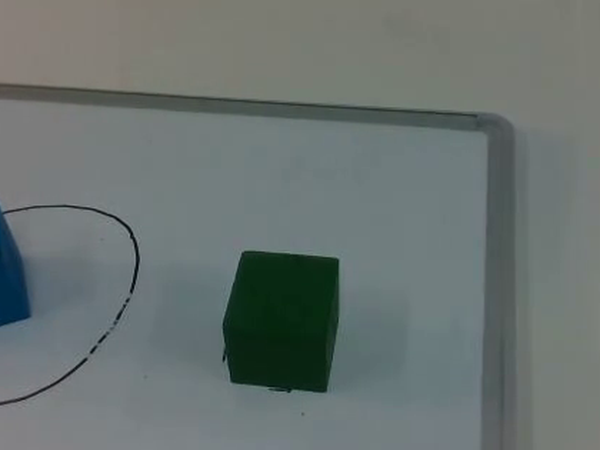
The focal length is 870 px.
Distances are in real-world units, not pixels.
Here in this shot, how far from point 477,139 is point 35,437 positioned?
319 mm

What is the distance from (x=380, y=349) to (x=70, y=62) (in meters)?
0.339

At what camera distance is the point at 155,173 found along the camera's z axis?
55.0cm

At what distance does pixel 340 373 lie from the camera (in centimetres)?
43.1

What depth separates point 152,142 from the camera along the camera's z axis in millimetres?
573

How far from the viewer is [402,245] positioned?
0.494m

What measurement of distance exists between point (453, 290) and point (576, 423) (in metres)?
0.098

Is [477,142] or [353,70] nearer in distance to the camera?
[477,142]

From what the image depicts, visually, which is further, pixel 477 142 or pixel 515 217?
pixel 477 142

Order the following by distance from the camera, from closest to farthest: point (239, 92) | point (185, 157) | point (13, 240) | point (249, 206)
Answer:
point (13, 240) < point (249, 206) < point (185, 157) < point (239, 92)

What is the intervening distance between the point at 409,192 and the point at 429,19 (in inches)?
7.60

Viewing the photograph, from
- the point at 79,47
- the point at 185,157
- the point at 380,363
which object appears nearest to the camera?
the point at 380,363

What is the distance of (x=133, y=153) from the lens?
0.566 meters

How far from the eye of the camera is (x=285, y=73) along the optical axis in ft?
2.038

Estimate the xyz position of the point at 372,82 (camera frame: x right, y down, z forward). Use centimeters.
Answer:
(5.0, -9.9, 60.9)

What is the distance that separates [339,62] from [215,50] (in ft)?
0.301

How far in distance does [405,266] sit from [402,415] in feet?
0.322

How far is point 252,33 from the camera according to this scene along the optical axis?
0.659 meters

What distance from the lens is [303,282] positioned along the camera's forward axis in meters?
0.408

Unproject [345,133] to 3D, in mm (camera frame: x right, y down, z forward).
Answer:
(29, -59, 569)

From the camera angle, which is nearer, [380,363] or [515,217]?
[380,363]

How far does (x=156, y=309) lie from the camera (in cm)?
46.9

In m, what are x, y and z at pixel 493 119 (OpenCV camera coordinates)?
(0.126, -0.069, 0.570)
